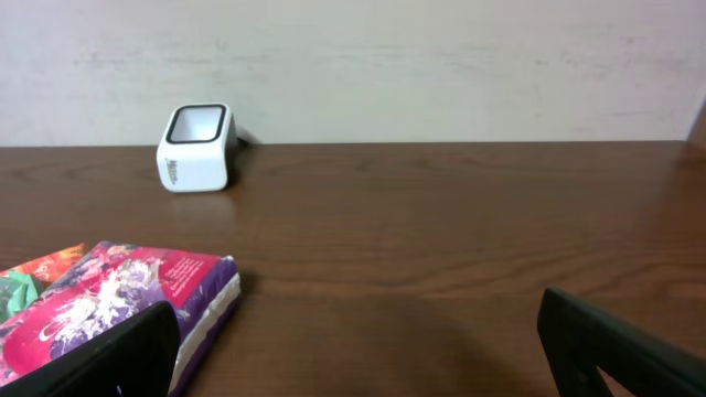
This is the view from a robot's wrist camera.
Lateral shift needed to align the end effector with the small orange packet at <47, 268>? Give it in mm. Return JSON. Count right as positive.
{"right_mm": -267}

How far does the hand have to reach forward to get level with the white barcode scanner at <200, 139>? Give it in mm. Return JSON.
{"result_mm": 389}

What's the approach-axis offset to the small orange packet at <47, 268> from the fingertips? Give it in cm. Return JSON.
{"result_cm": 18.4}

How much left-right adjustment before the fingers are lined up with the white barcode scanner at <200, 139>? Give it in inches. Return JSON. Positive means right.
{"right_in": -7.9}

